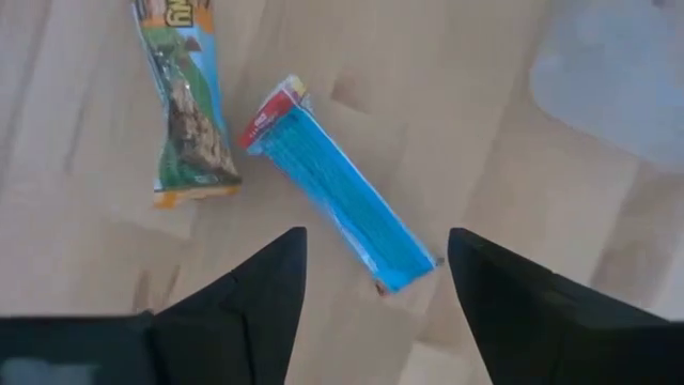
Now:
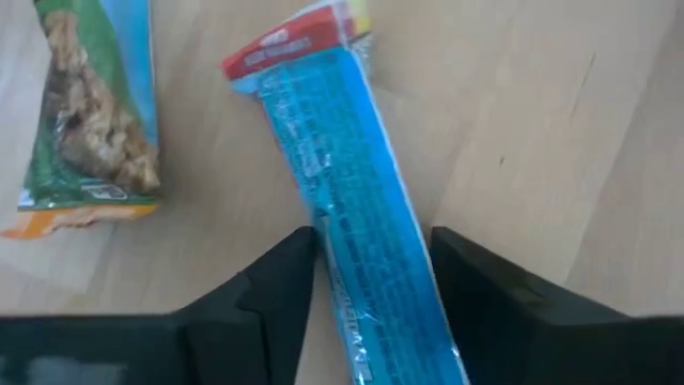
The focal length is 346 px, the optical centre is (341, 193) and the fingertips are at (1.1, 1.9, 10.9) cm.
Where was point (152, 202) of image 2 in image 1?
[235, 184]
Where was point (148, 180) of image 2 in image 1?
[232, 172]
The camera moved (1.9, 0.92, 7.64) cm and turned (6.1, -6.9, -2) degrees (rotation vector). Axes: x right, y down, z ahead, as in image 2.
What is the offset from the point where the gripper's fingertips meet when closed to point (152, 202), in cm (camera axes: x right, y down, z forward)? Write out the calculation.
In image 1: (235, 184)
Lens distortion: small
With the camera's turn undone = (235, 184) rotated by (-6.1, 6.9, 2) degrees = (279, 218)
Shift in x = 279 - 152 = 127 px
Pixels from centre = 279 - 341 = -62 px
Depth = (focal length * move right - pixels from centre * move ahead) / shift = (346 * 1.9 - (-62) * 7.64) / 127 = (657.4 - (-473.68)) / 127 = 1131.08 / 127 = 8.9 cm
Right of the camera = (x - centre x) * depth / focal length = (152 - 341) * 8.9 / 346 = -4.9 cm
Down from the camera = (y - centre y) * depth / focal length = (202 - 193) * 8.9 / 346 = 0.2 cm
From the fingertips = (right, down, depth) - fingertips = (-4.9, 0.2, 8.9) - (1.1, 1.9, 10.9) = (-6.0, -1.7, -2.0) cm
Between the fingers? no
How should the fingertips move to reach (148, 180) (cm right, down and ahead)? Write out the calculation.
In image 1: (232, 172)
Lens distortion: small
With the camera's turn undone = (232, 172) rotated by (-6.1, 6.9, 2) degrees = (277, 206)
Shift in x = 277 - 148 = 129 px
Pixels from centre = 277 - 341 = -64 px
Depth = (focal length * move right - pixels from centre * move ahead) / shift = (346 * 1.9 - (-64) * 7.64) / 129 = (657.4 - (-488.96)) / 129 = 1146.36 / 129 = 8.9 cm
Right of the camera = (x - centre x) * depth / focal length = (148 - 341) * 8.9 / 346 = -5.0 cm
Down from the camera = (y - centre y) * depth / focal length = (180 - 193) * 8.9 / 346 = -0.3 cm
From the fingertips = (right, down, depth) - fingertips = (-5.0, -0.3, 8.9) - (1.1, 1.9, 10.9) = (-6.1, -2.2, -2.0) cm
Between the fingers? no
